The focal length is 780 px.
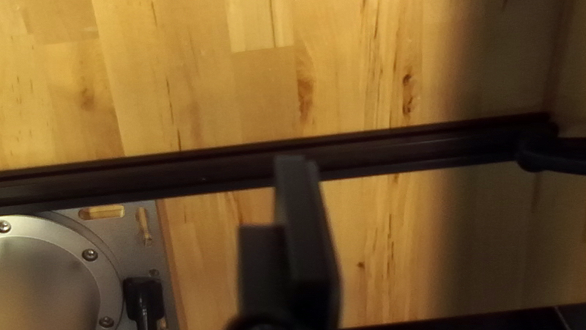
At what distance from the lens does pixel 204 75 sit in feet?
1.45

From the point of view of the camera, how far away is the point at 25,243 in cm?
45.3

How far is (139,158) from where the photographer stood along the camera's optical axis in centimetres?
46.2

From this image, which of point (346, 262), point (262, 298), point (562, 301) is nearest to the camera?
point (262, 298)

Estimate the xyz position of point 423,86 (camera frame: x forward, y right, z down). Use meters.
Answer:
(0.459, 0.074, -0.044)

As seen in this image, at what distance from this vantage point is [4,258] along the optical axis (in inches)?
17.19

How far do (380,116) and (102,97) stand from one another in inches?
6.39

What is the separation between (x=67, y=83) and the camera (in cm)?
43.4

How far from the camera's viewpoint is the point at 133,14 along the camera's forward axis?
41.9cm

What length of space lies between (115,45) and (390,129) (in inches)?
6.62

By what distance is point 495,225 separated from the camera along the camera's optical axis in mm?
514

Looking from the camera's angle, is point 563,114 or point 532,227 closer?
point 563,114

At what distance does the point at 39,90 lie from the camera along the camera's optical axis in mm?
434

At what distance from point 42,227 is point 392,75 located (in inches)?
8.98

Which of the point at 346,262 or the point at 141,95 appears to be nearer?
the point at 141,95

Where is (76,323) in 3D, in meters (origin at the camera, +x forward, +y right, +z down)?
(0.424, -0.122, 0.089)

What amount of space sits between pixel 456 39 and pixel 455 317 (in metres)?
0.21

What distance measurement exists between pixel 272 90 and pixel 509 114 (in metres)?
0.14

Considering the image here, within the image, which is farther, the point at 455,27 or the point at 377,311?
the point at 377,311

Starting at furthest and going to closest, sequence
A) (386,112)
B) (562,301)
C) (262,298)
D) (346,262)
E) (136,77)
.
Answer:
(562,301) → (346,262) → (386,112) → (136,77) → (262,298)

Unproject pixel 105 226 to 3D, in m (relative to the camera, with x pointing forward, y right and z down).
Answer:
(0.480, -0.119, 0.039)

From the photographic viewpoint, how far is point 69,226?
470mm

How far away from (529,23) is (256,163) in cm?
17.0
